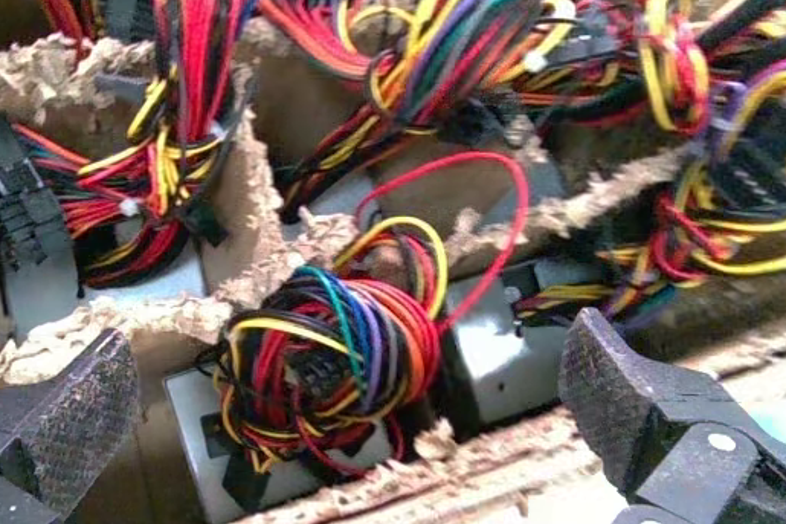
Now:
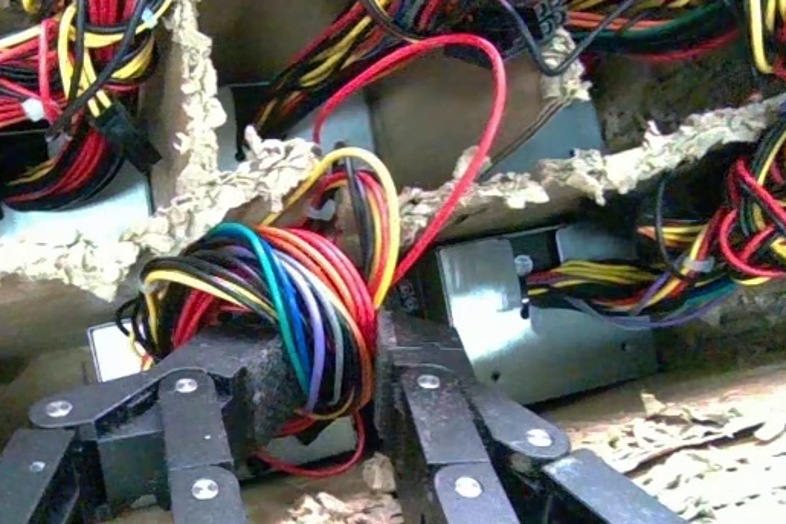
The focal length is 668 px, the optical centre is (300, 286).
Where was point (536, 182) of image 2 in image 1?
[516, 228]
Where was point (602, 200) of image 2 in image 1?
[566, 235]
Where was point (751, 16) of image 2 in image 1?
[652, 93]
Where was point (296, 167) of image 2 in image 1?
[341, 234]
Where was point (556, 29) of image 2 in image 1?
[516, 116]
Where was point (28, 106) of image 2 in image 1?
[124, 205]
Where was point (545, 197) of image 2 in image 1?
[524, 239]
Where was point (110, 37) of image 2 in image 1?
[194, 150]
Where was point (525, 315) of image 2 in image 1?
[519, 334]
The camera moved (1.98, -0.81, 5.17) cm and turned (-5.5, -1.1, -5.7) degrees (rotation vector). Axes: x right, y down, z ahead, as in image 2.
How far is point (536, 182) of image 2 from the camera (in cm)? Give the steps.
Match in image 1: (516, 228)
Lens distortion: small
With the camera's turn undone = (516, 228) rotated by (5.5, 1.1, 5.7) degrees = (541, 185)
Parallax in x = 541 − 536 = 5 px, too small to triangulate
Depth by eye ≈ 16.6 cm
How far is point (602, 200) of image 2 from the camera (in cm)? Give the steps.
Match in image 1: (566, 235)
Lens distortion: small
With the camera's turn undone = (566, 235) rotated by (5.5, 1.1, 5.7) degrees = (591, 197)
Parallax in x = 591 − 602 = -11 px
Pixels from centre = 591 − 300 = 291 px
Depth = (focal length × move right − pixels from centre × move ahead) ÷ parallax = (668 × 1.98 − 291 × 5.17) ÷ (-11) = (1322.64 − 1504.47) ÷ (-11) = -181.83 ÷ (-11) = 16.5 cm
